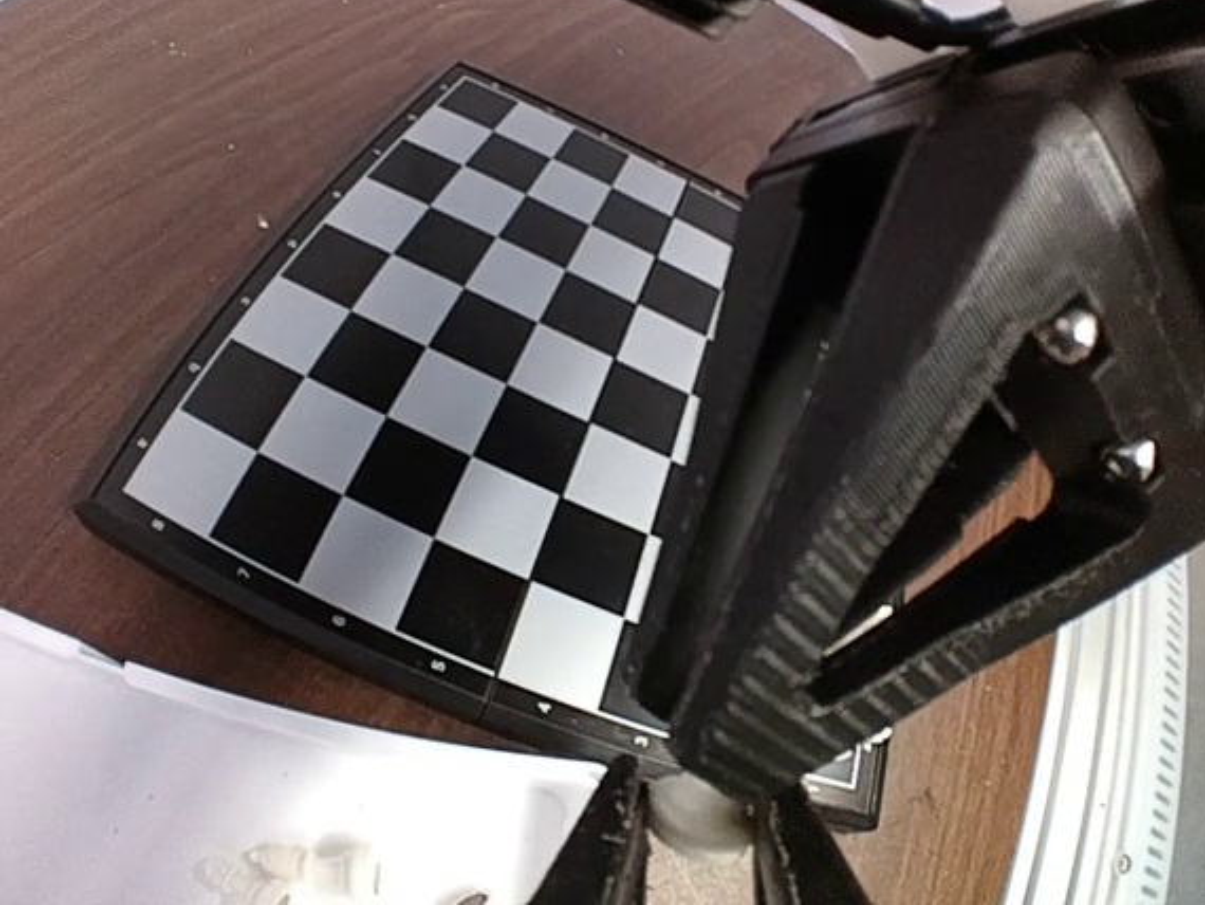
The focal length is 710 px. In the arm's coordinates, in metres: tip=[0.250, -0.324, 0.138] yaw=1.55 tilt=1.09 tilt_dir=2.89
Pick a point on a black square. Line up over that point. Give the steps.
Black square: at (242, 396)
Spot straight below the gripper: (703, 786)
Gap right in the image ≈ -0.117 m
Gap up in the image ≈ 0.108 m
Image right, in the arm's axes = (cos(yaw), sin(yaw)) = (cos(1.55), sin(1.55)) = (0.021, 1.000)
Image up, in the arm's axes = (-sin(yaw), cos(yaw)) = (-1.000, 0.021)
Move = gap right × image right + gap up × image up = -0.117 × (0.021, 1.000) + 0.108 × (-1.000, 0.021) = (-0.110, -0.115) m
Target = tip + move = (0.250, -0.324) + (-0.110, -0.115) = (0.140, -0.439) m
Length of the move = √((-0.110)² + (-0.115)²) = 0.159 m
Already lined up (within 0.02 m)? 0.159 ≥ 0.02, so no
